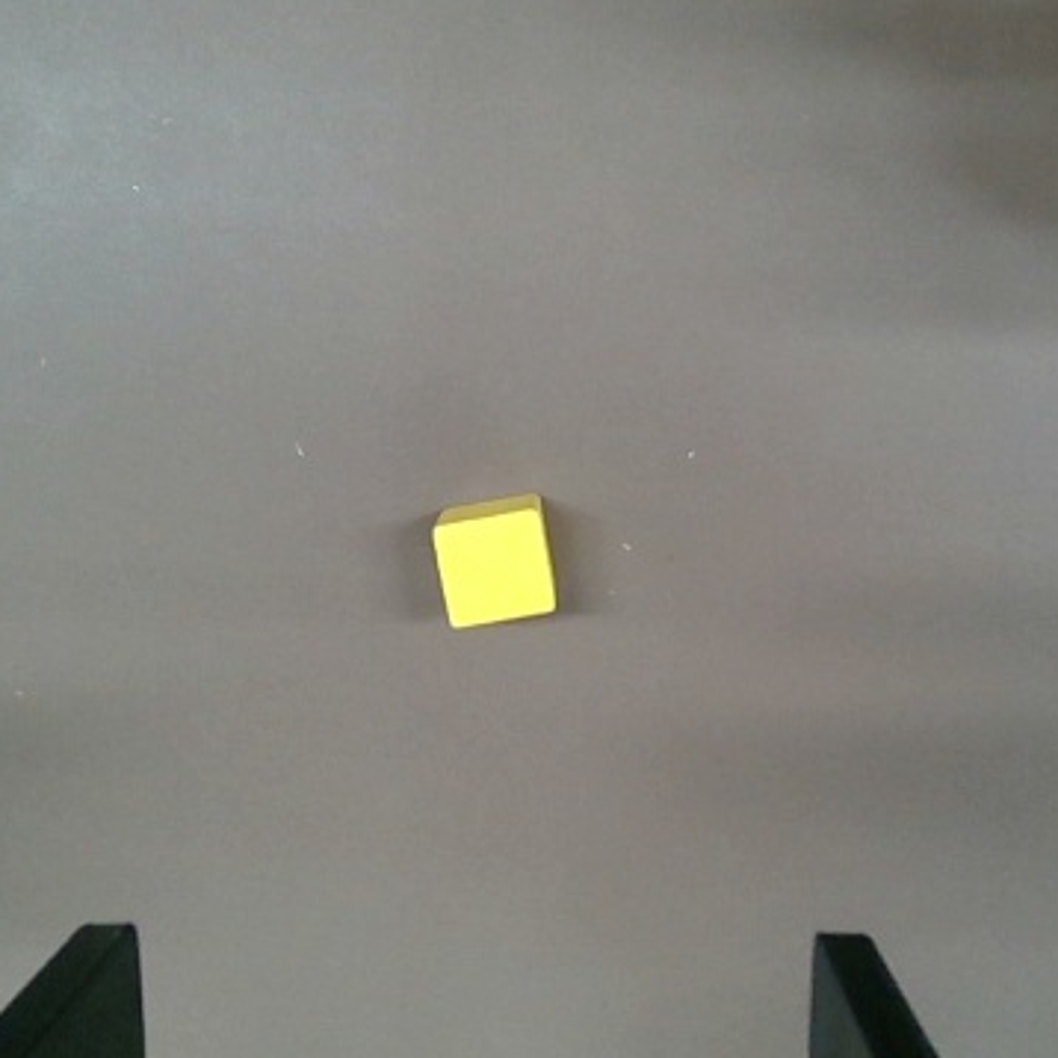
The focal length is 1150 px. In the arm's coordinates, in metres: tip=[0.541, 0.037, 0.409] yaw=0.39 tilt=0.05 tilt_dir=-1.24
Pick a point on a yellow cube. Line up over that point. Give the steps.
Yellow cube: pixel (492, 542)
Going straight down, the gripper lands at: (533, 540)
Offset right in the image ≈ -0.020 m
Offset up in the image ≈ -0.001 m
Image right, in the arm's axes = (cos(yaw), sin(yaw)) = (cos(0.39), sin(0.39)) = (0.925, 0.380)
Image up, in the arm's axes = (-sin(yaw), cos(yaw)) = (-0.380, 0.925)
Move = offset right × image right + offset up × image up = -0.020 × (0.925, 0.380) + (-0.001) × (-0.380, 0.925) = (-0.018, -0.009) m
Goal = tip + move = (0.541, 0.037) + (-0.018, -0.009) = (0.523, 0.028) m
Distance to move = √((-0.018)² + (-0.009)²) = 0.02012 m
Lined up before moving (within 0.02 m)? 0.02012 ≥ 0.02, so no
